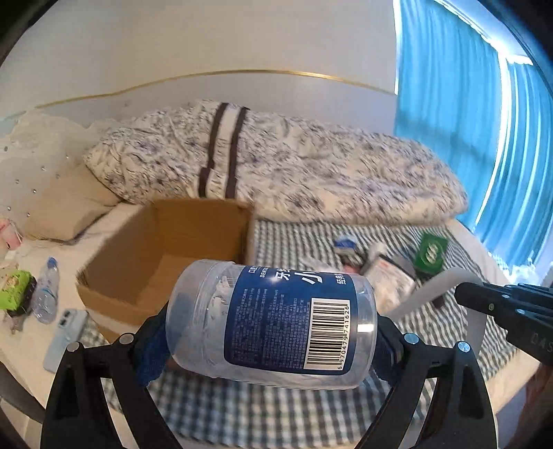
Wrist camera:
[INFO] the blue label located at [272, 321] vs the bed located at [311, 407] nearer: blue label
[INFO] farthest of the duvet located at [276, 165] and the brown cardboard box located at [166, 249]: duvet
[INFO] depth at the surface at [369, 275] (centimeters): 40.1
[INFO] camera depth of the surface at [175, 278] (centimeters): 40.7
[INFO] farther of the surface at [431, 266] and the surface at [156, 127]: surface at [156, 127]
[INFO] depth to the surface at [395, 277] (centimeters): 37.2
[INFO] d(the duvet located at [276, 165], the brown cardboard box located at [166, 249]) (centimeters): 51.1
